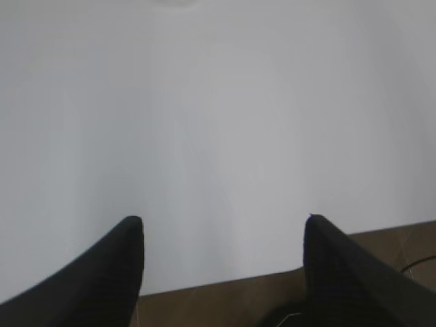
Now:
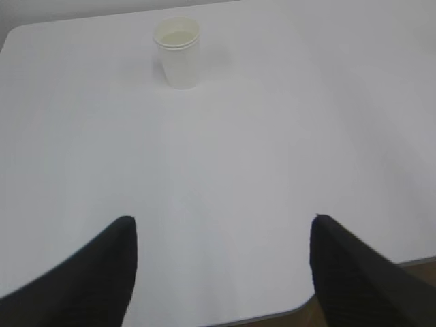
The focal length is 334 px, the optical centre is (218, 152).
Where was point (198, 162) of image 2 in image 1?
[196, 106]
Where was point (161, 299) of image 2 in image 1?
[159, 260]
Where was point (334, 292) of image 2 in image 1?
on the gripper
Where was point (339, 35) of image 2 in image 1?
out of view
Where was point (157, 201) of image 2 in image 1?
[151, 153]
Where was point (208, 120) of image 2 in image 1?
[208, 50]
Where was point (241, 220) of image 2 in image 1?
[244, 177]
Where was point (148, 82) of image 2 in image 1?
out of view
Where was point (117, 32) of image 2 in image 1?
out of view
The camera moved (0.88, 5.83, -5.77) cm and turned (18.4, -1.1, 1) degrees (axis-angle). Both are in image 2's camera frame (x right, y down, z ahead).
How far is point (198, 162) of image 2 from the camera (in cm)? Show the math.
Same point in image 1: (196, 106)
Lens distortion: small
With the camera's turn undone = (196, 106) rotated by (-18.4, 1.1, -1) degrees = (202, 215)
Shift in y = 215 − 162 = 53 px
Pixels from centre = 215 − 152 = 63 px
Depth = (focal length × move down − pixels from centre × move ahead) ÷ shift = (334 × 5.83 − 63 × (-5.77)) ÷ 53 = (1947.22 − (-363.51)) ÷ 53 = 2310.73 ÷ 53 = 43.6 cm
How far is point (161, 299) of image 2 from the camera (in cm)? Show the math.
Same point in image 1: (159, 260)
Lens distortion: small
With the camera's turn undone = (159, 260) rotated by (-18.4, 1.1, -1) degrees = (159, 398)
Shift in y = 398 − 299 = 99 px
Pixels from centre = 398 − 152 = 246 px
Depth = (focal length × move down − pixels from centre × move ahead) ÷ shift = (334 × 5.83 − 246 × (-5.77)) ÷ 99 = (1947.22 − (-1419.42)) ÷ 99 = 3366.64 ÷ 99 = 34.0 cm
